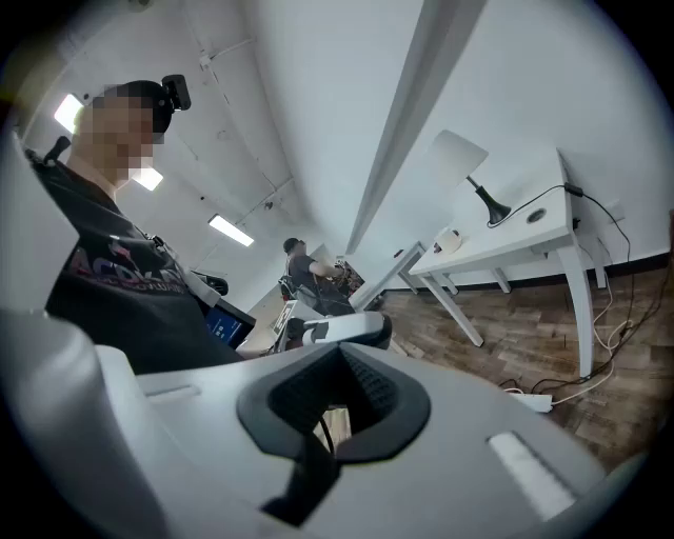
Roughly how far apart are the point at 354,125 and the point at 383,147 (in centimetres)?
26.9

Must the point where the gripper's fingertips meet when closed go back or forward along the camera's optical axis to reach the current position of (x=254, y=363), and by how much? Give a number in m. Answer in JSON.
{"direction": "back", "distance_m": 0.037}

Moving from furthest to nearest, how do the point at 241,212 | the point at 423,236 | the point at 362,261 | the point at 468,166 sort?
1. the point at 362,261
2. the point at 241,212
3. the point at 423,236
4. the point at 468,166

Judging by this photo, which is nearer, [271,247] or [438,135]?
[438,135]

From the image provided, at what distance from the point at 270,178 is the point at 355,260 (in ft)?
8.826

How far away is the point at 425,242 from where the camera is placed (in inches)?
57.97

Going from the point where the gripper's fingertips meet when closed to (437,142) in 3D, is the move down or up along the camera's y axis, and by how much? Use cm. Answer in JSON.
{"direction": "up", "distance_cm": 47.2}

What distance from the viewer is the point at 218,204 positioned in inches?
88.03

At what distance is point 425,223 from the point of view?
4.242 feet

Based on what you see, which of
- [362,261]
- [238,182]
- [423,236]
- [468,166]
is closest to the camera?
[468,166]

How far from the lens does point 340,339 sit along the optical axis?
146mm

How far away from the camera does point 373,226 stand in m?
2.149

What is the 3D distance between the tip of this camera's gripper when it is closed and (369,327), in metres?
0.048

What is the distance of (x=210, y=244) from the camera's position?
9.174ft

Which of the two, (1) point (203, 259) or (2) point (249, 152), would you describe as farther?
(1) point (203, 259)

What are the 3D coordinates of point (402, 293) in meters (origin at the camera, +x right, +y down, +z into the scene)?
(1.224, 0.547, 2.952)

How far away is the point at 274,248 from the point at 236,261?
1120 millimetres

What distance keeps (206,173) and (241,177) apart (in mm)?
560

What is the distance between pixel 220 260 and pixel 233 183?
2127 millimetres

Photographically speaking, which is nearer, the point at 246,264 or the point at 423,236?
the point at 423,236

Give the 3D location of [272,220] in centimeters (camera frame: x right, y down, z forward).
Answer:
(-161.1, -106.4, 354.0)

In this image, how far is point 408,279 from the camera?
2394 mm

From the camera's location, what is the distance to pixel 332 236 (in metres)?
3.584

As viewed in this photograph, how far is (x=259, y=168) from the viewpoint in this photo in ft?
7.282

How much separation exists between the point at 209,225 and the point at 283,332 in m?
3.333

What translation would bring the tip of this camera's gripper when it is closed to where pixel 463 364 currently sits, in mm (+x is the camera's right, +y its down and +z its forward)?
(846, 623, 702)

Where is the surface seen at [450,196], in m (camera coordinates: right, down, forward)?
(0.751, -0.470, 0.907)
